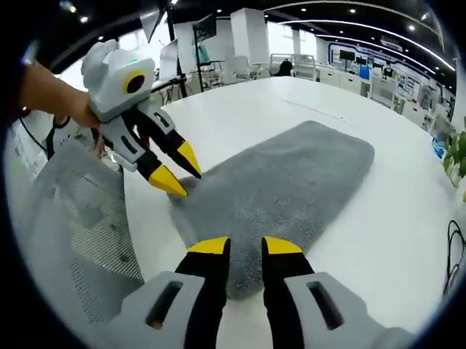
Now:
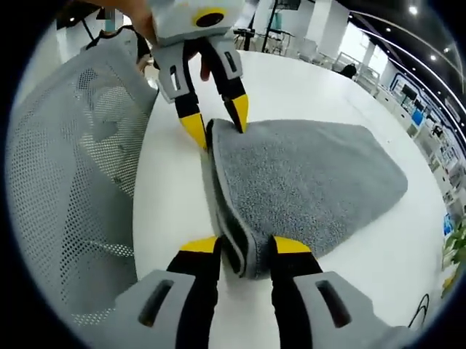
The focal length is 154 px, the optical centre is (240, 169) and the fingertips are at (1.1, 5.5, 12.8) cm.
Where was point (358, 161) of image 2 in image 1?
[311, 158]
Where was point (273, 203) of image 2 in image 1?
[238, 236]
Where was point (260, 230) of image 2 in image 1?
[238, 260]
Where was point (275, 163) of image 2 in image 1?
[230, 204]
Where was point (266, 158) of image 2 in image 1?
[223, 202]
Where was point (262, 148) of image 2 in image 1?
[219, 193]
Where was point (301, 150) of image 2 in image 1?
[250, 180]
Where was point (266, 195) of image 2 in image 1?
[235, 231]
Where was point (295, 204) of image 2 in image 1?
[258, 229]
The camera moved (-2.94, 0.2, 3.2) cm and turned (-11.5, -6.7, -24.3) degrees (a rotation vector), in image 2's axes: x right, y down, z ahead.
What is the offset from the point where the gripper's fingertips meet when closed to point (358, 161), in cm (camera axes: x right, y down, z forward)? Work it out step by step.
Match in image 1: (311, 158)
Lens distortion: too large to triangulate
Depth ≈ 19.5 cm
Right of the camera ≈ 19.1 cm
Down from the camera ≈ -1.4 cm
Offset = (right, down, depth) - fingertips = (19.1, -1.4, 19.5) - (1.1, 5.5, 12.8) = (18.0, -6.9, 6.7) cm
Between the fingers? no
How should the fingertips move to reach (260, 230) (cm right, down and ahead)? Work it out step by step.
Match in image 1: (238, 260)
Lens distortion: too large to triangulate
Depth ≈ 12.5 cm
Right of the camera ≈ 1.7 cm
Down from the camera ≈ 5.2 cm
Offset = (right, down, depth) - fingertips = (1.7, 5.2, 12.5) - (1.1, 5.5, 12.8) = (0.6, -0.3, -0.3) cm
Between the fingers? yes
